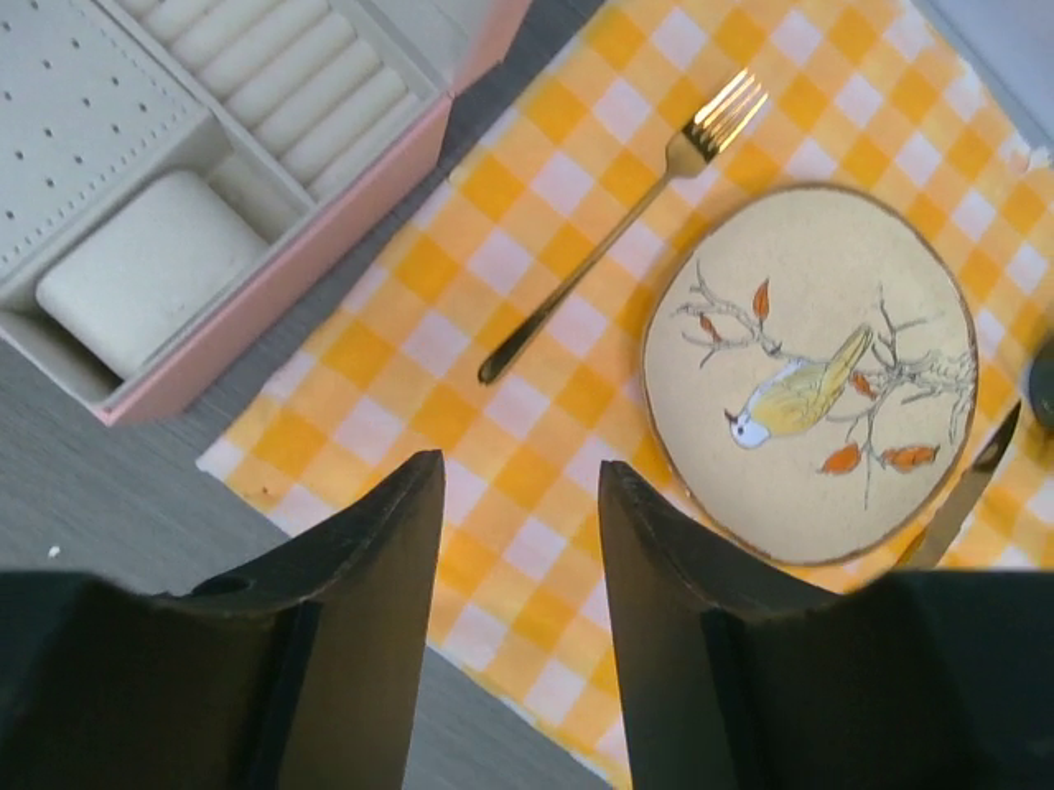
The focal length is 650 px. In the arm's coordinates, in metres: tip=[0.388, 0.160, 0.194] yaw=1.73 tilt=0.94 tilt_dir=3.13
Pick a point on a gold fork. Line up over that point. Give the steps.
Gold fork: at (618, 223)
Spot straight below the gripper: (443, 444)
Error right in the image ≈ 0.087 m
Error up in the image ≈ 0.115 m
Image right, in the arm's axes = (cos(yaw), sin(yaw)) = (cos(1.73), sin(1.73)) = (-0.159, 0.987)
Image up, in the arm's axes = (-sin(yaw), cos(yaw)) = (-0.987, -0.159)
Move = error right × image right + error up × image up = 0.087 × (-0.159, 0.987) + 0.115 × (-0.987, -0.159) = (-0.127, 0.068) m
Goal = tip + move = (0.388, 0.160) + (-0.127, 0.068) = (0.261, 0.228) m
Distance to move = √((-0.127)² + 0.068²) = 0.144 m
Lined up already (within 0.02 m)? 0.144 ≥ 0.02, so no
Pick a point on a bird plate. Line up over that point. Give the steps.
Bird plate: at (807, 372)
Spot straight below the gripper: (443, 444)
Error right in the image ≈ 0.196 m
Error up in the image ≈ 0.039 m
Image right, in the arm's axes = (cos(yaw), sin(yaw)) = (cos(1.73), sin(1.73)) = (-0.159, 0.987)
Image up, in the arm's axes = (-sin(yaw), cos(yaw)) = (-0.987, -0.159)
Move = error right × image right + error up × image up = 0.196 × (-0.159, 0.987) + 0.039 × (-0.987, -0.159) = (-0.070, 0.187) m
Goal = tip + move = (0.388, 0.160) + (-0.070, 0.187) = (0.318, 0.347) m
Distance to move = √((-0.070)² + 0.187²) = 0.200 m
Lined up already (within 0.02 m)? 0.200 ≥ 0.02, so no
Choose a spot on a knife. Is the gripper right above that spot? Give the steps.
Knife: at (969, 494)
Spot straight below the gripper: (443, 444)
Error right in the image ≈ 0.315 m
Error up in the image ≈ -0.030 m
Image right, in the arm's axes = (cos(yaw), sin(yaw)) = (cos(1.73), sin(1.73)) = (-0.159, 0.987)
Image up, in the arm's axes = (-sin(yaw), cos(yaw)) = (-0.987, -0.159)
Move = error right × image right + error up × image up = 0.315 × (-0.159, 0.987) + (-0.030) × (-0.987, -0.159) = (-0.020, 0.316) m
Goal = tip + move = (0.388, 0.160) + (-0.020, 0.316) = (0.368, 0.476) m
Distance to move = √((-0.020)² + 0.316²) = 0.317 m
Lined up (within 0.02 m)? 0.317 ≥ 0.02, so no
